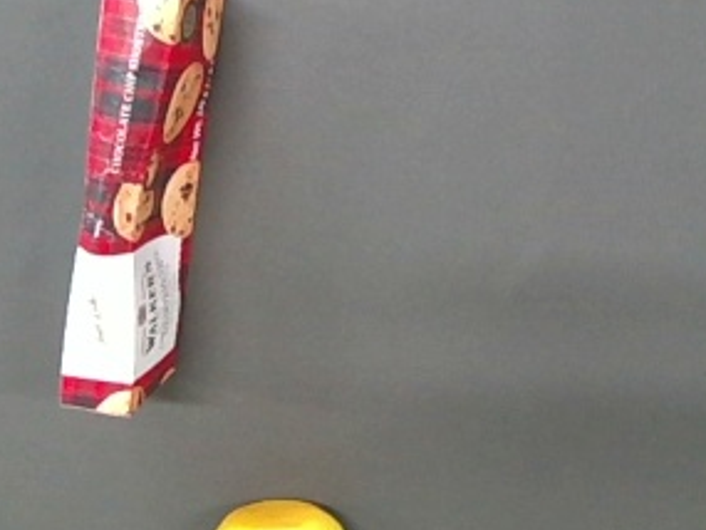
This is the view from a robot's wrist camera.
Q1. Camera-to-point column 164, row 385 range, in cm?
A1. 59.4cm

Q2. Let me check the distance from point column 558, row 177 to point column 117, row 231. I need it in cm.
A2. 25.2cm

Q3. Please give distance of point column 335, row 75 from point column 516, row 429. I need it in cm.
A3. 24.4cm

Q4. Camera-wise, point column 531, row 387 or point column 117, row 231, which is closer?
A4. Point column 117, row 231

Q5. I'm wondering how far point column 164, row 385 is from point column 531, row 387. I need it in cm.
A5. 22.5cm

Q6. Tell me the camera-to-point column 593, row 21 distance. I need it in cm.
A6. 53.6cm

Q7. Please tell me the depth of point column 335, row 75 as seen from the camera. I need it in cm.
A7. 54.8cm

